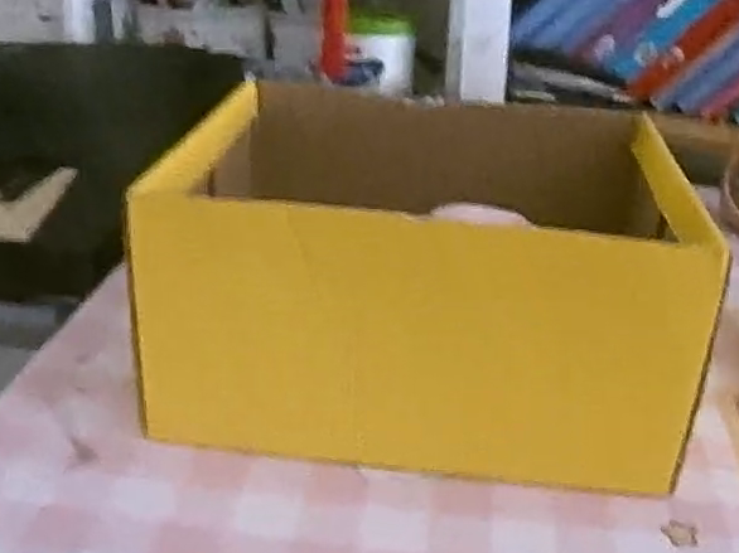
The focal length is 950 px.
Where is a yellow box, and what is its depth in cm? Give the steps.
Pixel: (303, 311)
Edge pixels: (130, 259), (720, 310)
Apparent size = sqrt((720 - 130)^2 + (310 - 259)^2) = 592 px
Actual size ≈ 23.0 cm
Distance = focal length * actual size / apparent size = 950 * 23.0 / 592 = 36.9 cm
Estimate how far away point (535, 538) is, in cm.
36.1
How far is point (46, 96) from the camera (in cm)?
75.6
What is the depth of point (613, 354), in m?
0.351
